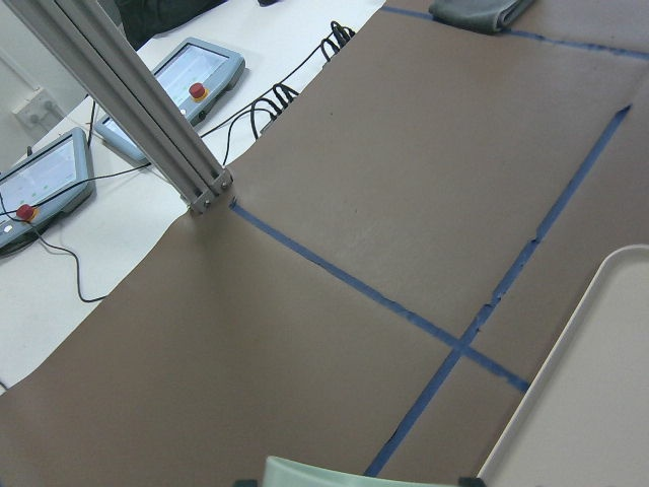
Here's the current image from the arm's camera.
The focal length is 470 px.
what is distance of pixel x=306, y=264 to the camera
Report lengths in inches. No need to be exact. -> Pixel x=306, y=264 sits about 21 in away.
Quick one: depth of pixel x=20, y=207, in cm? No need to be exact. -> It's about 89 cm away.
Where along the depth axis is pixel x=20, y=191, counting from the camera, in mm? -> Maybe 952 mm.
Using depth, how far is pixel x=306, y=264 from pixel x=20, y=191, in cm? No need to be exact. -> They're about 74 cm apart.
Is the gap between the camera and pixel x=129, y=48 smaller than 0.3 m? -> no
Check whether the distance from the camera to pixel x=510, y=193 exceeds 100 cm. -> no
